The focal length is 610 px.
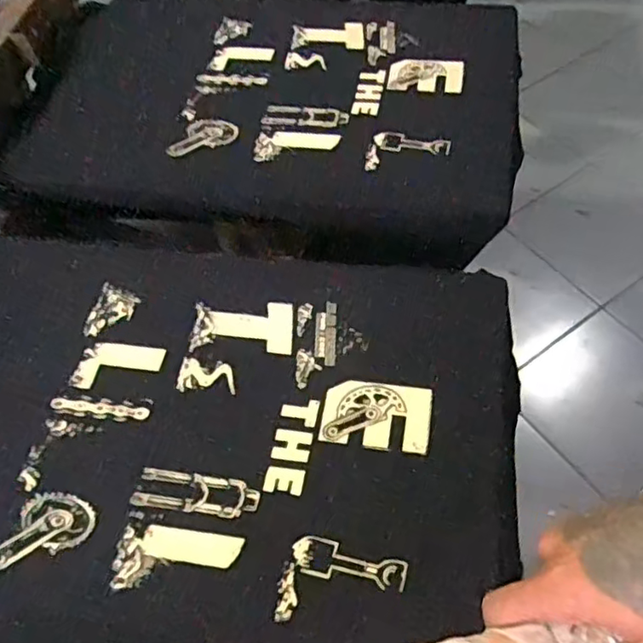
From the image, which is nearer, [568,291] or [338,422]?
[338,422]

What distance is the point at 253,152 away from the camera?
74.2 cm

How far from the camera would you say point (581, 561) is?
0.914 ft

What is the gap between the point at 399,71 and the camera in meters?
0.793

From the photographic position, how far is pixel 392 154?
720 mm

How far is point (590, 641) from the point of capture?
0.914ft

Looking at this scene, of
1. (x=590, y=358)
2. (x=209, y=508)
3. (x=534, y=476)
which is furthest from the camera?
(x=590, y=358)

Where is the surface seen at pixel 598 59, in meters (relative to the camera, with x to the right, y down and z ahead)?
(0.721, -0.681, 1.605)

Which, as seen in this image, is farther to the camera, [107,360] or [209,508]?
[107,360]

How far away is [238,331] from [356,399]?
140 mm

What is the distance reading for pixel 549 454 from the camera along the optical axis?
1.368m

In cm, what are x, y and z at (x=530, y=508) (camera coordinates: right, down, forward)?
(47.2, 42.2, 134.6)

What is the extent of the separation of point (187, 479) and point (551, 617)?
0.324 metres

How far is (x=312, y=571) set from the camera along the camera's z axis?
47.2 cm

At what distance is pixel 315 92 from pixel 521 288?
3.397 feet

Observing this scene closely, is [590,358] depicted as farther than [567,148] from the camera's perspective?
No

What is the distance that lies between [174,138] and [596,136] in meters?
1.442

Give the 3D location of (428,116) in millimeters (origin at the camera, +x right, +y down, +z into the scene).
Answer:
(132, -251, 758)

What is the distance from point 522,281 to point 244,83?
1073 mm

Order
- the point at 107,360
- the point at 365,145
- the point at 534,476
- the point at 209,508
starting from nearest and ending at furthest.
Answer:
the point at 209,508
the point at 107,360
the point at 365,145
the point at 534,476

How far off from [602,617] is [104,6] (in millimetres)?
1063

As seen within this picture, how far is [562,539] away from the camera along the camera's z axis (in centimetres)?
29.6

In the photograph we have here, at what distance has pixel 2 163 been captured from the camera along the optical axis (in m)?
0.727
